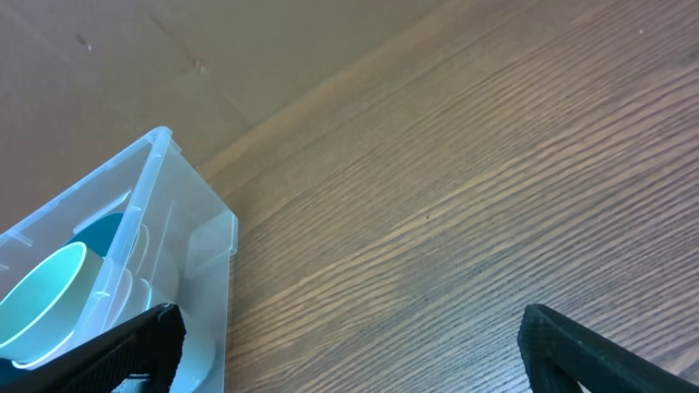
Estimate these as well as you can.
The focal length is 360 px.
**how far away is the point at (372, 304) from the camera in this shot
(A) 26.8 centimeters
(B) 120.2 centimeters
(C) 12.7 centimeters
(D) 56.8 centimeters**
(A)

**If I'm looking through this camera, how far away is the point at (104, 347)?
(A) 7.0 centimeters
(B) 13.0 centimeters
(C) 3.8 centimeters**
(A)

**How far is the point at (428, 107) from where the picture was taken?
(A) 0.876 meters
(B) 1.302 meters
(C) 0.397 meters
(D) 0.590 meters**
(C)

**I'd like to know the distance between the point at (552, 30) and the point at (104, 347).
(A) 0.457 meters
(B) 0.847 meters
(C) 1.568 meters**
(A)

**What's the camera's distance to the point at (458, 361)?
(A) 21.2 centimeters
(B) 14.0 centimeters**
(A)

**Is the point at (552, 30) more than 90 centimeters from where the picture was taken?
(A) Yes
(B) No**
(B)

